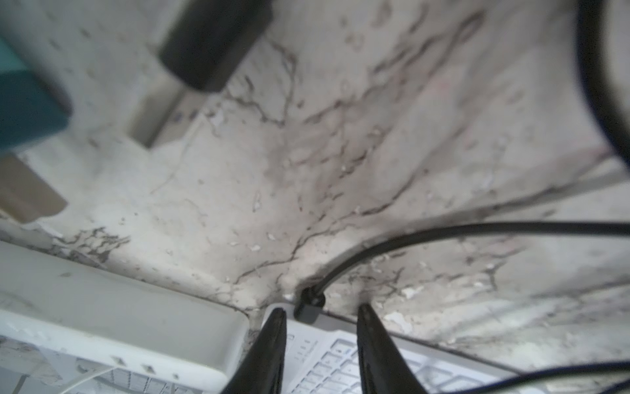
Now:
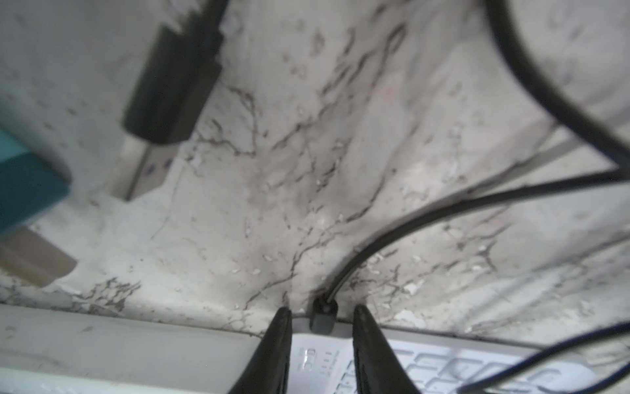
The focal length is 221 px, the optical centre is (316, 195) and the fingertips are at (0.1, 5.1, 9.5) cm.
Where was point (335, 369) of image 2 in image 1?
[310, 357]
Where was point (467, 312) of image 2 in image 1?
[456, 324]
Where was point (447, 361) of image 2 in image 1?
[419, 367]
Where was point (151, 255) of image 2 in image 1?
[147, 211]
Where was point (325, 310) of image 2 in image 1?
[314, 302]
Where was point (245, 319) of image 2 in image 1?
[233, 293]
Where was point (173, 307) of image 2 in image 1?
[160, 268]
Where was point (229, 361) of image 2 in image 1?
[209, 332]
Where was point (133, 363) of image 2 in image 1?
[110, 318]
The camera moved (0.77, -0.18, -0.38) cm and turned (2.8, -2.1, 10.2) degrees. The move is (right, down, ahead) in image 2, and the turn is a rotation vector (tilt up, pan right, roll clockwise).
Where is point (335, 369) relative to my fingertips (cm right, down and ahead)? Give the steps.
Same point in image 1: (310, 357)
Lens distortion: small, but non-square pixels can throw off triangulation
Depth: about 11.7 cm
Right of the camera: about 1.0 cm
Down from the camera: about 8.6 cm
Offset = (right, down, depth) - fingertips = (1.0, 8.6, 11.7) - (0.1, 5.1, 9.5) = (0.9, 3.5, 2.2) cm
Between the fingers? no
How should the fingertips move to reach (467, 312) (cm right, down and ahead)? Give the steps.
Same point in image 1: (456, 324)
Lens distortion: small
Without the rotation = (456, 324) rotated by (-2.8, 2.1, -10.2) degrees = (495, 313)
Shift in x = 495 - 467 = 28 px
Pixels from centre = 495 - 316 = 179 px
Depth = (focal length * move right - pixels from centre * move ahead) / shift = (221 * 0.77 - 179 * (-0.38)) / 28 = (170.17 - (-68.02)) / 28 = 238.19 / 28 = 8.5 cm
Right of the camera: about 5.8 cm
Down from the camera: about 4.2 cm
Offset = (right, down, depth) - fingertips = (5.8, 4.2, 8.5) - (0.1, 5.1, 9.5) = (5.7, -0.9, -1.0) cm
Between the fingers? no
